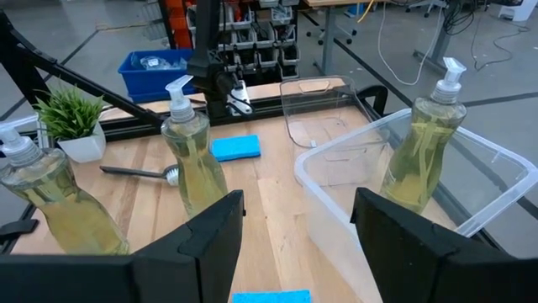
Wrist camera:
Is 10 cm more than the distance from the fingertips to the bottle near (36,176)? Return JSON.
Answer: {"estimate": false}
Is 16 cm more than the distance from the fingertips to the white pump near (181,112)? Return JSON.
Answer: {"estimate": false}
